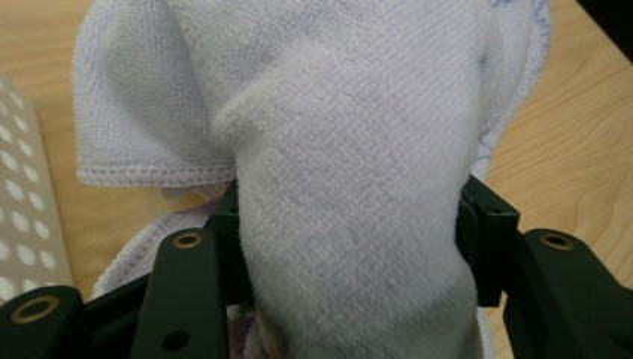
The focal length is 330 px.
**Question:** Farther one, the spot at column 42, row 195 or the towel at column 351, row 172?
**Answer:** spot at column 42, row 195

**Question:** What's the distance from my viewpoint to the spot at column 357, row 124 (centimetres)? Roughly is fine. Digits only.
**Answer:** 6

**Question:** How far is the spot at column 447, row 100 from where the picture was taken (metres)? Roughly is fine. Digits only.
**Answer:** 0.06

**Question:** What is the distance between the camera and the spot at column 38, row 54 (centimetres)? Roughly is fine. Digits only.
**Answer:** 20

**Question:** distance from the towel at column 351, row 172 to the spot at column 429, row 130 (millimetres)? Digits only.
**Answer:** 17

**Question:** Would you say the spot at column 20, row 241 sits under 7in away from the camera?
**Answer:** yes

